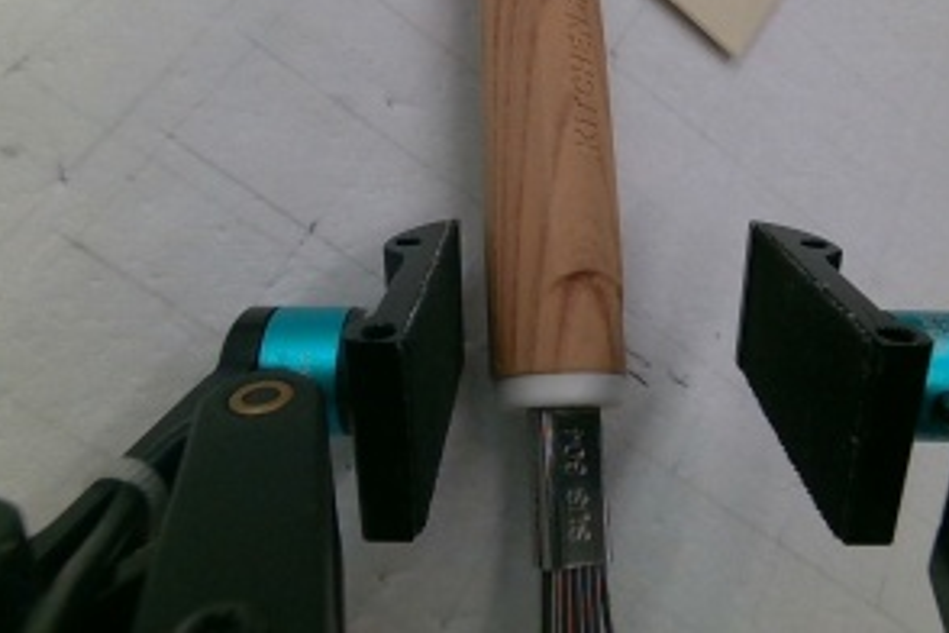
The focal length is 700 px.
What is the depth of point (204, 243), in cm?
10.0
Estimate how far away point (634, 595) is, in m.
0.111
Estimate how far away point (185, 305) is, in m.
0.097
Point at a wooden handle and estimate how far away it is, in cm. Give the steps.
Pixel: (553, 166)
Edge pixels: (488, 118), (608, 113)
Size in the image = √((608 − 488)² + (118 − 113)²) = 120 px
Actual size ≈ 1.8 cm
Depth = focal length × actual size / size in the image = 700 × 1.8 / 120 = 10.5 cm
